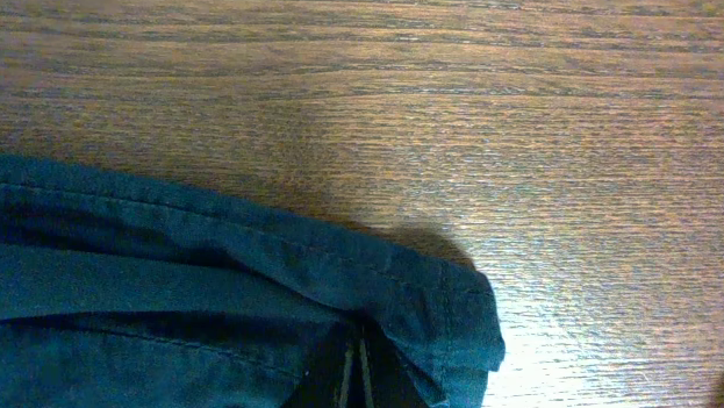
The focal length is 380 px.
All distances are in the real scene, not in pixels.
spatial distance the spot at <248, 130> to the spot at <184, 11>:
34 mm.
the spot at <288, 391> depth:
98 mm.
estimated depth of the spot at <226, 257>:
94 mm.
lens-to-spot at <407, 108> distance:
100 mm.
